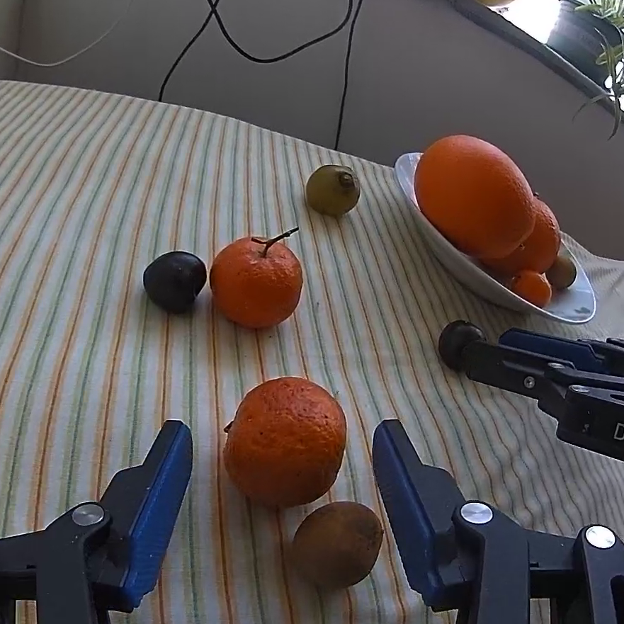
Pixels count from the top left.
Q: Determine which object is narrower in real life: the stemmed mandarin or the small brown fruit at (338, 545).
A) the small brown fruit B) the stemmed mandarin
A: A
Q: As the camera sees it, how much left or right, up or down, and forward or back does the small brown fruit at (338, 545) need to travel to get to the stemmed mandarin at (256, 282)?
A) left 1.0 in / down 2.9 in / forward 2.3 in B) left 1.0 in / up 2.9 in / forward 2.3 in C) right 1.0 in / up 2.9 in / forward 2.3 in D) right 1.0 in / down 2.9 in / forward 2.3 in
A: B
Q: is the green fruit at (333, 190) left or right of the potted plant in this picture?
A) left B) right
A: A
